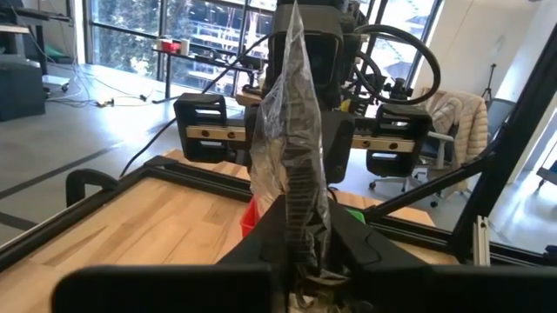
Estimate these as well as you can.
So how far away from us is point [31, 69] in this picture?
[A] 1.63 m
[B] 2.91 m

[B] 2.91 m

How far into the scene is point [18, 203], counting from the camera?
[A] 2.63 m
[B] 1.77 m

[B] 1.77 m

Please tell me the depth of point [302, 238] as seen from the camera.
[A] 0.24 m
[B] 0.08 m
[C] 0.14 m

[B] 0.08 m

am i right that point [75, 91] is further from camera than point [307, 258]
[A] Yes
[B] No

[A] Yes

How far off is point [39, 186] from whoever took this picture?
[A] 2.90 m
[B] 1.96 m

[B] 1.96 m

